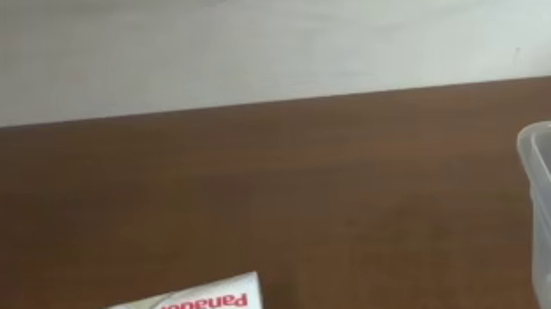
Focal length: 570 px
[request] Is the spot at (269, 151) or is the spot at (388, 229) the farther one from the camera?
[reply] the spot at (269, 151)
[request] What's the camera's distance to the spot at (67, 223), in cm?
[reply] 49.1 cm
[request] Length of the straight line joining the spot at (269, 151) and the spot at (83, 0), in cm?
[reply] 26.2 cm
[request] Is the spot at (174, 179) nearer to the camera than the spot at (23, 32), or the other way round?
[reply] the spot at (174, 179)
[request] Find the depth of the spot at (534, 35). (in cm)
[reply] 56.7 cm
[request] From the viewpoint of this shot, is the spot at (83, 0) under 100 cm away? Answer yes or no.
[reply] yes
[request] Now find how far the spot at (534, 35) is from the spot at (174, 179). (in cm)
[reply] 38.9 cm
